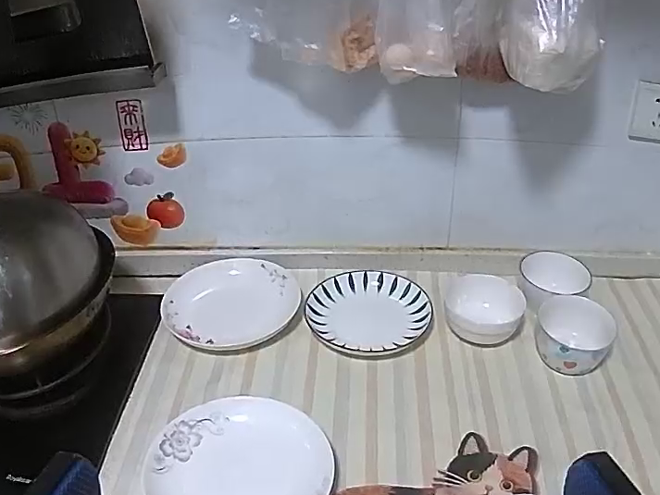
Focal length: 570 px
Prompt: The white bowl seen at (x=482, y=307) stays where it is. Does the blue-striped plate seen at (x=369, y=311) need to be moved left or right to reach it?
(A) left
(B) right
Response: (B) right

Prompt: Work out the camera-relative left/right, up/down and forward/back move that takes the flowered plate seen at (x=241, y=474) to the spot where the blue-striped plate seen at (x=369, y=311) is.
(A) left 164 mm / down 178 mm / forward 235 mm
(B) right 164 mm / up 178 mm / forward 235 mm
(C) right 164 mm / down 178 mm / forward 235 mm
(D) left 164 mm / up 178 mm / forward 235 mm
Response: (B) right 164 mm / up 178 mm / forward 235 mm

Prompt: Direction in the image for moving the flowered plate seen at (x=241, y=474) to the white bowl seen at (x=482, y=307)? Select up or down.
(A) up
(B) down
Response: (A) up

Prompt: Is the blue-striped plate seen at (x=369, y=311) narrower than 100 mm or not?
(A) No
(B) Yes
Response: (A) No

